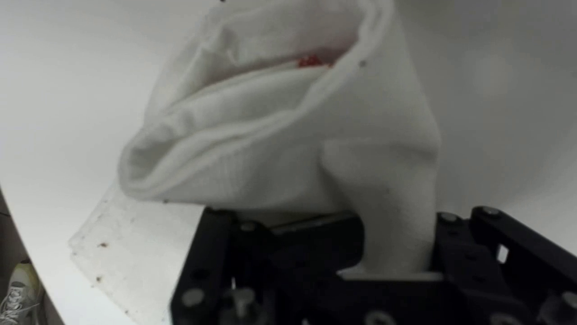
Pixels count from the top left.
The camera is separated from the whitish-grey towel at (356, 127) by 12.8 cm.
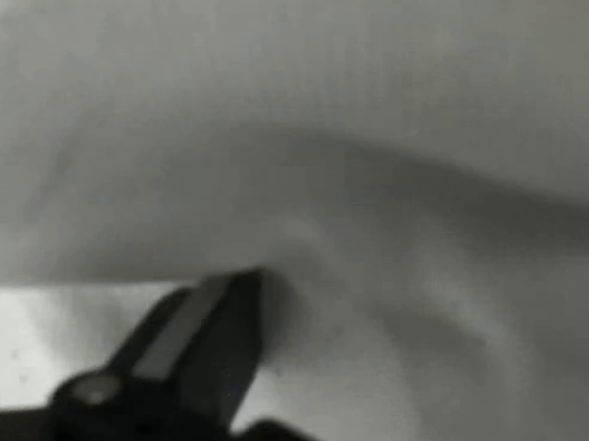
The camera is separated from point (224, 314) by 13.4 cm.
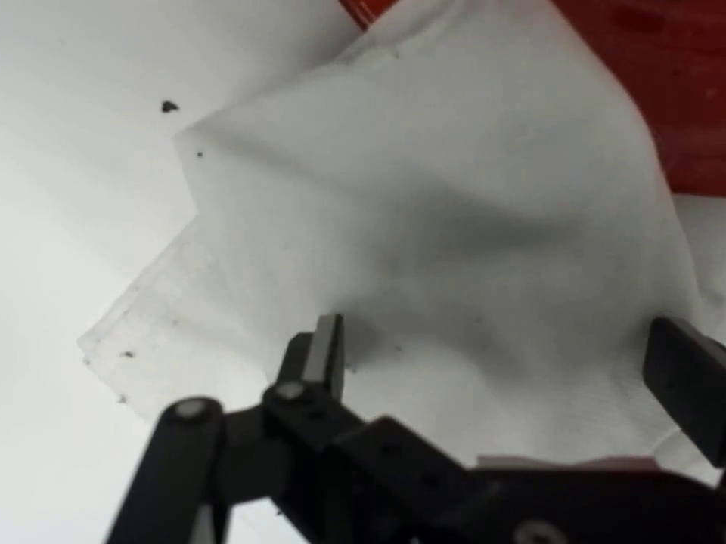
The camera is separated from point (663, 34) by 14.1 cm.
